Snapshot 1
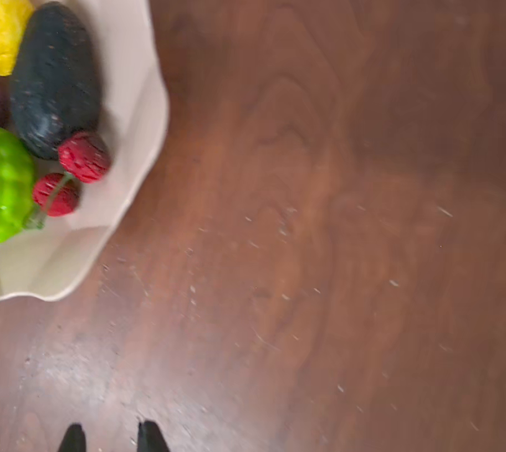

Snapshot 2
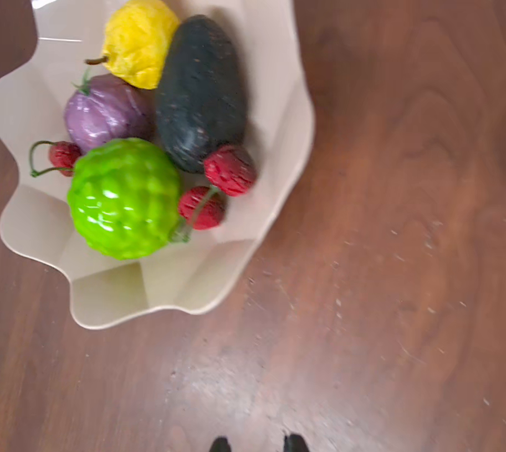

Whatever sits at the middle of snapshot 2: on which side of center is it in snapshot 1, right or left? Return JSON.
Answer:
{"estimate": "left"}
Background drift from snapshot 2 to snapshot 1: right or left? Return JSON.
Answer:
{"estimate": "left"}
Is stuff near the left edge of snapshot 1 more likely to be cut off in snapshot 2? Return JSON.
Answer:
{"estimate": "no"}
